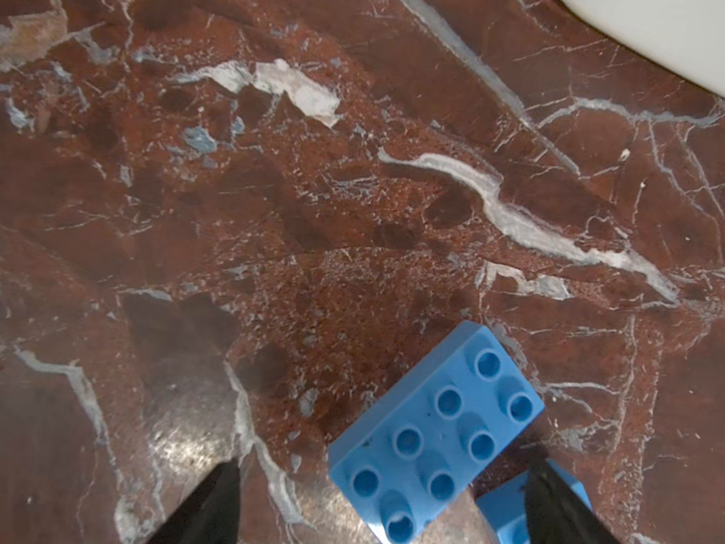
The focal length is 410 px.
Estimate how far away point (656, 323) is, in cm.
15.9
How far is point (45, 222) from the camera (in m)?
0.131
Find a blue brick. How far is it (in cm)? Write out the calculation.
Position in the image: (413, 451)
Edge pixels: (355, 508), (512, 360)
Apparent size = sqrt((512 - 355)^2 + (508 - 360)^2) = 216 px
Actual size ≈ 6.3 cm
Depth = focal length * actual size / apparent size = 410 * 6.3 / 216 = 12.0 cm
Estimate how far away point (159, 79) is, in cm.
13.9
